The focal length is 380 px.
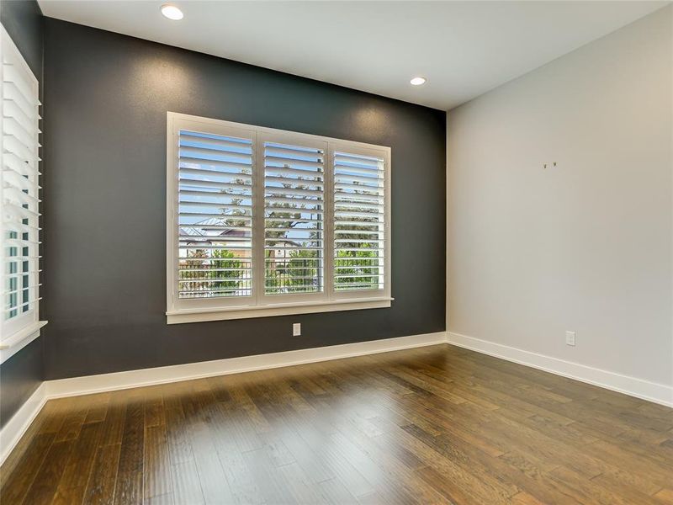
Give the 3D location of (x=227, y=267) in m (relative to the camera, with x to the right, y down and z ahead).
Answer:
(-1.00, 0.13, 3.44)

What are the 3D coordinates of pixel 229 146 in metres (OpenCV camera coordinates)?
(-0.98, -0.97, 3.46)

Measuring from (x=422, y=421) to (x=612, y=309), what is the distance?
1.93 meters

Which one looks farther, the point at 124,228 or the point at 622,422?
the point at 124,228

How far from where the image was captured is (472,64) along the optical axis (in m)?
3.57

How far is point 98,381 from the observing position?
9.81 ft

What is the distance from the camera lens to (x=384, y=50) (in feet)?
10.8

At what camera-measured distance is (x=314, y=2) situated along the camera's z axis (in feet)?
8.85

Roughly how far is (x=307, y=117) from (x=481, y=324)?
2.98 metres

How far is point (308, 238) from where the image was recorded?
12.6ft

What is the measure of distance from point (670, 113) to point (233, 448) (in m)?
3.77

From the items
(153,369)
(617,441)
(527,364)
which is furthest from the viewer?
(527,364)

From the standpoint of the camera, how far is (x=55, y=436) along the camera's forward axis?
7.47 ft

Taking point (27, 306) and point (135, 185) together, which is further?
point (135, 185)

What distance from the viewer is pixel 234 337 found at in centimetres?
349

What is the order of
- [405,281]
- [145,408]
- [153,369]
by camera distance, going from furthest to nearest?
1. [405,281]
2. [153,369]
3. [145,408]

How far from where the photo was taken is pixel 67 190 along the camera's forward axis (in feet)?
9.57

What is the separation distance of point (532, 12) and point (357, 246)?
2515mm

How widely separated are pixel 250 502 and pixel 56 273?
7.63 ft

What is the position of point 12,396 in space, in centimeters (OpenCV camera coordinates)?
(-190, 85, 221)

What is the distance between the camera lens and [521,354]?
383cm

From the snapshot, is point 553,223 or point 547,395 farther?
point 553,223

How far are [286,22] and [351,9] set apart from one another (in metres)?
0.52
